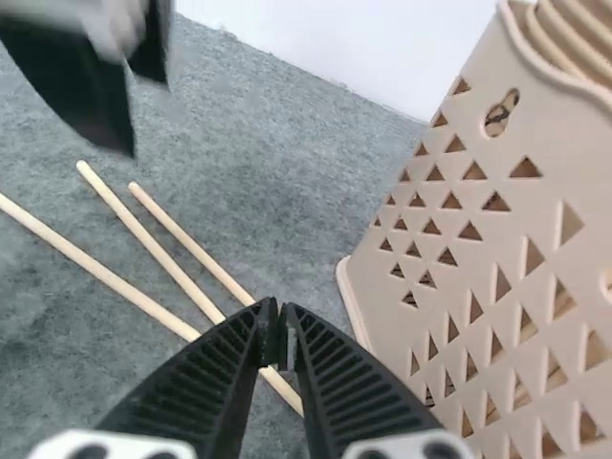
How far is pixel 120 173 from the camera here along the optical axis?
25.4 cm

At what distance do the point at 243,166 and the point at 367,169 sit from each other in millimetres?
103

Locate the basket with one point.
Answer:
[478, 220]

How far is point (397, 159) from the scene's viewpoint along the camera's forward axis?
14.50 inches

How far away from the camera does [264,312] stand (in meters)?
0.130

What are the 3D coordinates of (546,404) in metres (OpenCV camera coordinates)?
(0.070, 0.053, 0.131)

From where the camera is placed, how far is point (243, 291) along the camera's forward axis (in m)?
0.226

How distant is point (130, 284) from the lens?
8.26 inches

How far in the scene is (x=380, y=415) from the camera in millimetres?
85

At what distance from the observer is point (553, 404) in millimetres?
129

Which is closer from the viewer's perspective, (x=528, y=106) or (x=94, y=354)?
(x=528, y=106)

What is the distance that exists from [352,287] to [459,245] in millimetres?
90

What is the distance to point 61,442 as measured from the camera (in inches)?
2.69

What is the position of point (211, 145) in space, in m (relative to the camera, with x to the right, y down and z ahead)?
(-0.072, -0.058, 0.298)

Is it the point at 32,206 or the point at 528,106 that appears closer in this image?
the point at 528,106

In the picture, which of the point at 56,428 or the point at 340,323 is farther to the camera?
the point at 340,323

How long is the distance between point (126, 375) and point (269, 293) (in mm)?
79

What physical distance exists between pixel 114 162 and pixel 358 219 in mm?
158
